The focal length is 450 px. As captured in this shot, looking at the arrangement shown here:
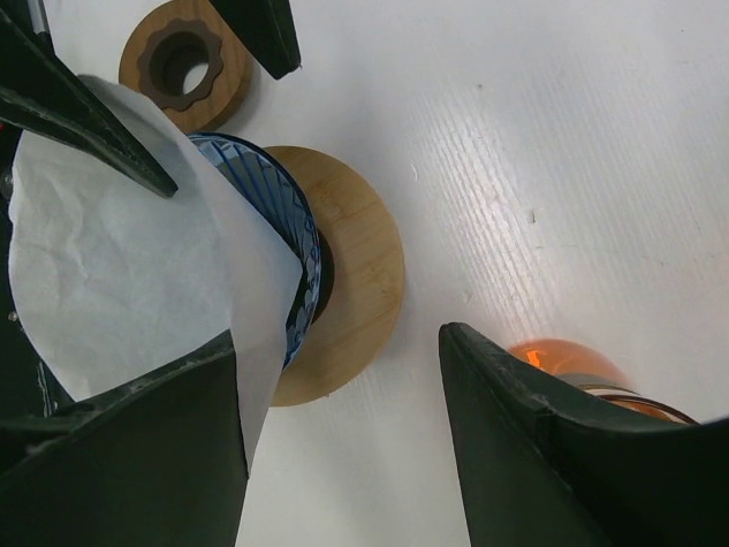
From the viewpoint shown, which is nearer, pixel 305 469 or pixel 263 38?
pixel 263 38

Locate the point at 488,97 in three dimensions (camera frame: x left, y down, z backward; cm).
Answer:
(-7.8, -11.1, -28.3)

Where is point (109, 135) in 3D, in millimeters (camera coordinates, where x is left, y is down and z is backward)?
(71, -38, -124)

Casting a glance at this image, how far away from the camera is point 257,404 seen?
0.420 ft

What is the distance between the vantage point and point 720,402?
0.243m

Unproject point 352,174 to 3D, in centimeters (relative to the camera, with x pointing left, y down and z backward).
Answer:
(0.5, -4.4, -20.1)

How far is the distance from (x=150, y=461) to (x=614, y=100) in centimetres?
29.9

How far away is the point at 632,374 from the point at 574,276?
0.063m

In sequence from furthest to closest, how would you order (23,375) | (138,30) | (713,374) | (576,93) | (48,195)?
1. (23,375)
2. (138,30)
3. (576,93)
4. (713,374)
5. (48,195)

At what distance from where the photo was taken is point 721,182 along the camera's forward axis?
0.250 m

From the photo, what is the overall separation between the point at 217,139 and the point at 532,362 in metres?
0.197

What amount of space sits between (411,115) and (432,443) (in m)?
0.208

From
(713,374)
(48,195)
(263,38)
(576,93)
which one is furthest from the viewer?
(576,93)

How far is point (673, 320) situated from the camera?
251mm

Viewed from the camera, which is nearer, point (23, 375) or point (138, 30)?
point (138, 30)

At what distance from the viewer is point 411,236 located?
0.944 feet

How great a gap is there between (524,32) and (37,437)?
319 millimetres

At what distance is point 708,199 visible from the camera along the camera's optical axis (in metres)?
0.251

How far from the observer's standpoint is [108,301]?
143mm

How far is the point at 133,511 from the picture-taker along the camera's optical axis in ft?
0.211

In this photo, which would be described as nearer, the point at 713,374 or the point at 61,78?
the point at 61,78

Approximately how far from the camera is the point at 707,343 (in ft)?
0.809

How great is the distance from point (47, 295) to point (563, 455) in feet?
0.489
